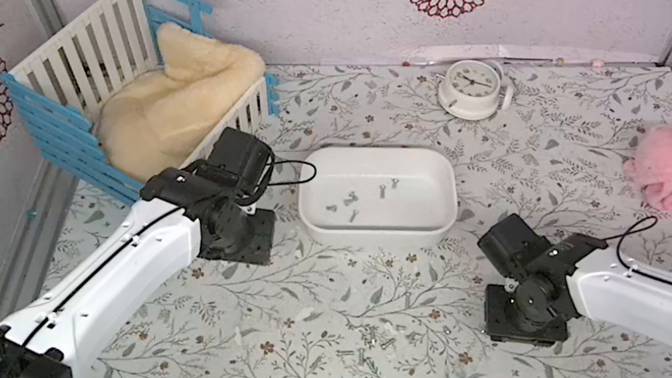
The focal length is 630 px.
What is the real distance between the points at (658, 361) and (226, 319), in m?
0.616
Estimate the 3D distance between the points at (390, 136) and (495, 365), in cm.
42.9
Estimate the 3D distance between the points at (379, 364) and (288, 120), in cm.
47.4
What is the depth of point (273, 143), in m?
1.125
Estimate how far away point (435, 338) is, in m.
0.897
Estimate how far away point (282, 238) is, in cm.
100.2
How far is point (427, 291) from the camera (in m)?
0.943
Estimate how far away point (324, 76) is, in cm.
123.6
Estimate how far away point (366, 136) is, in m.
1.138
